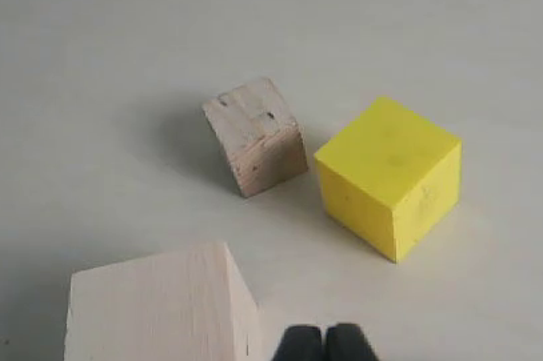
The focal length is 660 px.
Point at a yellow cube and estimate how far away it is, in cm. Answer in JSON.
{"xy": [390, 169], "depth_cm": 36.1}
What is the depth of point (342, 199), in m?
0.39
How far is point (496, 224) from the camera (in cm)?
40.0
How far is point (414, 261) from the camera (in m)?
0.39
